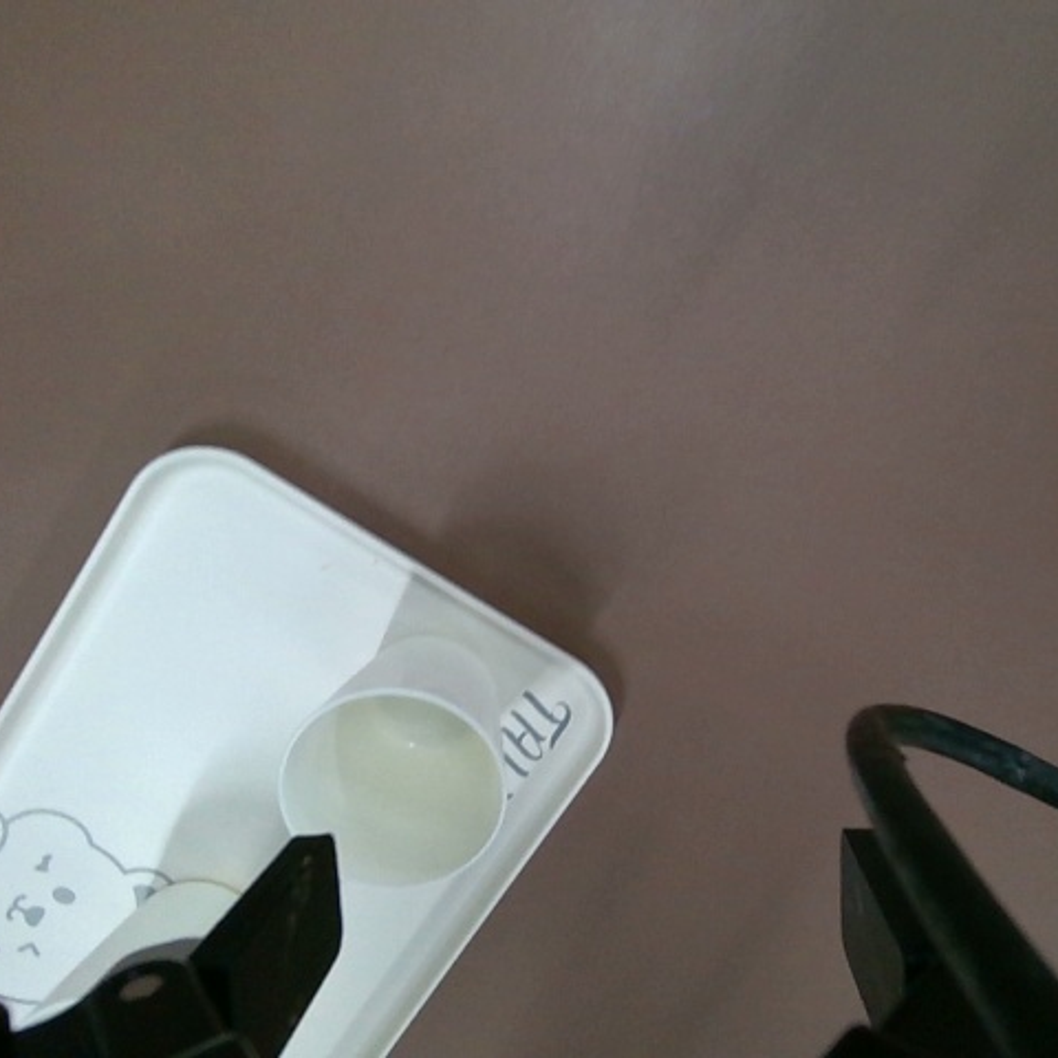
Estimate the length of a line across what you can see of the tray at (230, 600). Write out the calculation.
True size ≈ 22.1 cm
Edges: (15, 682), (459, 949)
Size in pixels = sqrt((459 - 15)^2 + (949 - 682)^2) = 518 px
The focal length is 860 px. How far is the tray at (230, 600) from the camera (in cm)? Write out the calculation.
Depth = focal length * true size / size in pixels = 860 * 22.1 / 518 = 36.7 cm
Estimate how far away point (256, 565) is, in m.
0.350
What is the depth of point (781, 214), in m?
0.338
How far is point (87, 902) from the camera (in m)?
0.381
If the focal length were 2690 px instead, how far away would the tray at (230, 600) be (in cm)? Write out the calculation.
Depth = focal length * true size / size in pixels = 2690 * 22.1 / 518 = 114.8 cm
